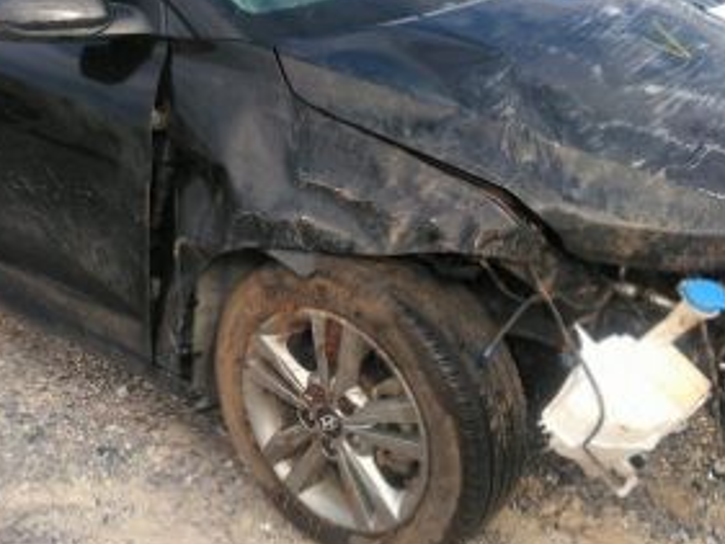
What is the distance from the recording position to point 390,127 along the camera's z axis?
2.35 meters

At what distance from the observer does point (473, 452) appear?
7.86ft

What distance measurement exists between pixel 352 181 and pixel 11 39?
0.88m

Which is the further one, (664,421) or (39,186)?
(39,186)

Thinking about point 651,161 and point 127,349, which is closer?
point 651,161

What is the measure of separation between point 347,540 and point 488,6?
1223mm

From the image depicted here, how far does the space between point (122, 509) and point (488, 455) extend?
964 mm

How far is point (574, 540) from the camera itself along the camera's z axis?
278cm

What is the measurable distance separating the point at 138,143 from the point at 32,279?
0.63 m

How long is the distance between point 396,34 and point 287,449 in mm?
938

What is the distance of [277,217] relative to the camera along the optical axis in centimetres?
243

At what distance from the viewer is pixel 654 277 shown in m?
2.37

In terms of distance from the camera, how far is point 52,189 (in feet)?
9.47

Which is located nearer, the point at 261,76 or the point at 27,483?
the point at 261,76

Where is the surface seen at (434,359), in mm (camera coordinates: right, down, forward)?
(136, 165, 2347)

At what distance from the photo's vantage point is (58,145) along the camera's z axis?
281 centimetres

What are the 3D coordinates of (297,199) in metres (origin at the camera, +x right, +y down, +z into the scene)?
(-0.13, -0.14, 2.41)

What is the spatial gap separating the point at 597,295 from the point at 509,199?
26 centimetres

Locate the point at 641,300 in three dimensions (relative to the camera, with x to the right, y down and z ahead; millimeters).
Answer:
(532, 52, 2369)

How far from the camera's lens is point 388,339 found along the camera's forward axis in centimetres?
239

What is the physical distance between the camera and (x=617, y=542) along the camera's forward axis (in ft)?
9.12
